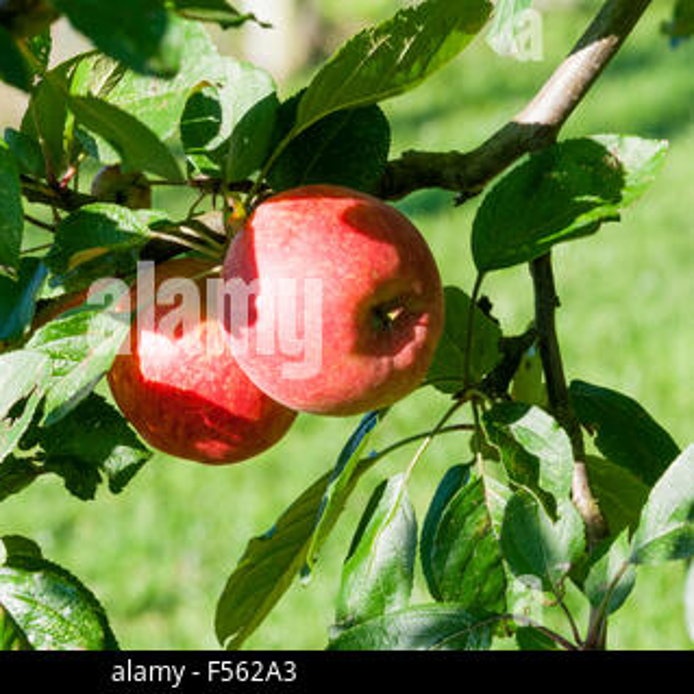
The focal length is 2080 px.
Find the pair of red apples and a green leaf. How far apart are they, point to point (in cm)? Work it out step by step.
Pair of red apples: at (283, 329), depth ≈ 65.4 cm
Green leaf: at (562, 196), depth ≈ 69.4 cm
Difference across the image ≈ 10.4 cm
Depth difference = 69.4 - 65.4 = 4.0 cm
Total distance = √(difference across the image² + depth difference²) = √(10.4² + 4.0²) = 11.1 cm
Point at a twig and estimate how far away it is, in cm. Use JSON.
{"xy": [562, 397], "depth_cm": 74.5}
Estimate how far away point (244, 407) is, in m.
0.716
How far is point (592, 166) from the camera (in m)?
0.687
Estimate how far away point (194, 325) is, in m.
0.704
